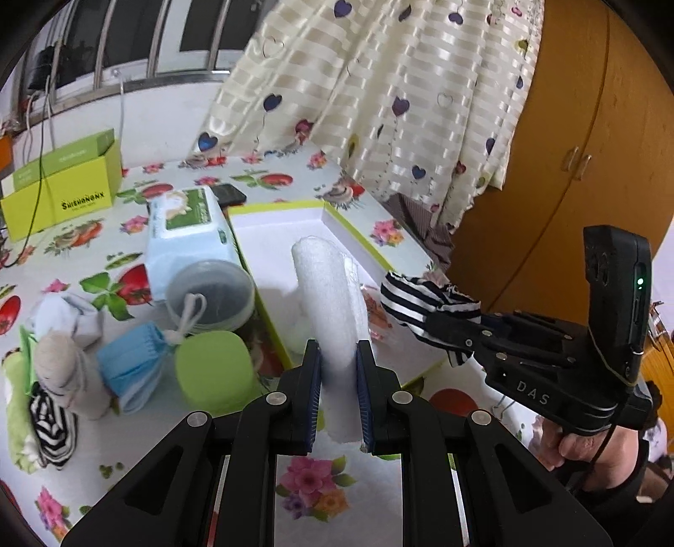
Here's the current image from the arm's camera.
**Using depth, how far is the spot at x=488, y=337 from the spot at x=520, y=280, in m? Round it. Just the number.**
0.88

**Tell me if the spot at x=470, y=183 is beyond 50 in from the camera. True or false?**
false

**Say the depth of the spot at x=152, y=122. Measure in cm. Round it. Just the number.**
38

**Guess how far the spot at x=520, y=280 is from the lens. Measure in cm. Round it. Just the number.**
78

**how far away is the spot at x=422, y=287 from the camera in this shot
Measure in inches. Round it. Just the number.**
7

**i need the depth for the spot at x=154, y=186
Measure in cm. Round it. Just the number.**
39

